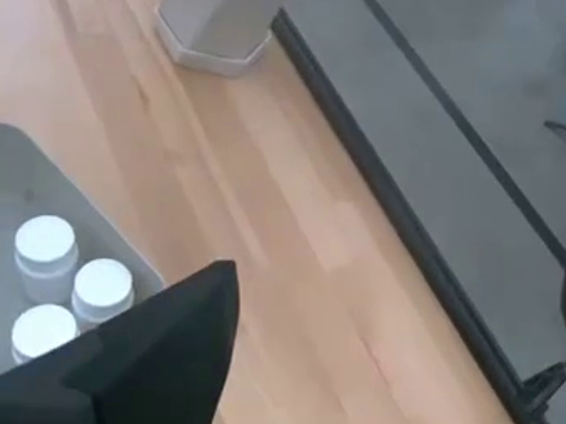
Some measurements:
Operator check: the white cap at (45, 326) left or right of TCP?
Left.
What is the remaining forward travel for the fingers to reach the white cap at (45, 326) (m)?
0.189 m.
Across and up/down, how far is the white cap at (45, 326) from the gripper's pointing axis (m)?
Left 0.196 m, down 0.129 m.
